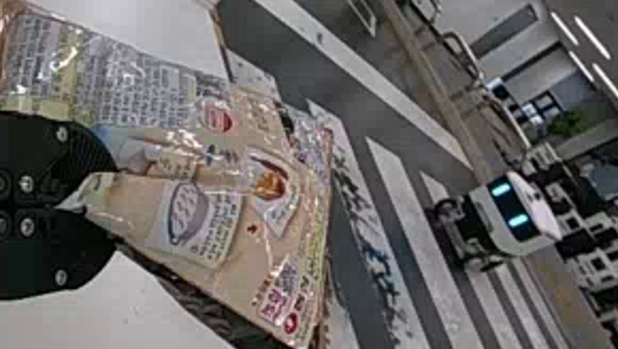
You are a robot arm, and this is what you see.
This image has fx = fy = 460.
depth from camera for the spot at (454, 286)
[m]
3.42
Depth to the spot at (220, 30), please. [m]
2.64
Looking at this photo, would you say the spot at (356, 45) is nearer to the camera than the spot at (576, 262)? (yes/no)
Yes
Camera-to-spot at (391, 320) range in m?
2.38
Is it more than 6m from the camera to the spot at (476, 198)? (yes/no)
No
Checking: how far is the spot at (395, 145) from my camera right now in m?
4.18
